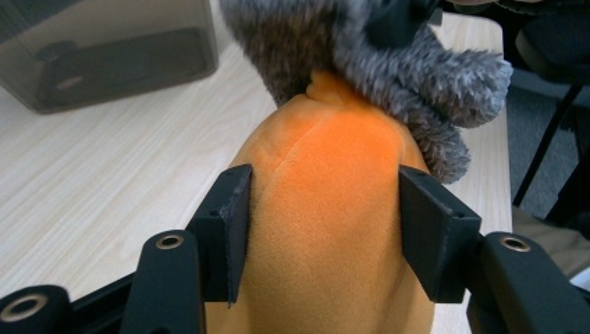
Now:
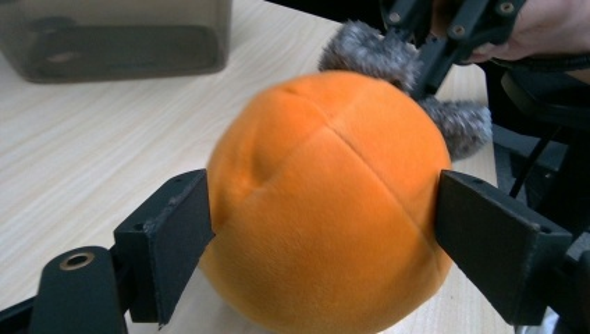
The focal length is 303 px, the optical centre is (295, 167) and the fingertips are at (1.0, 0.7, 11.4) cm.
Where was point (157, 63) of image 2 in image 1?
[151, 76]
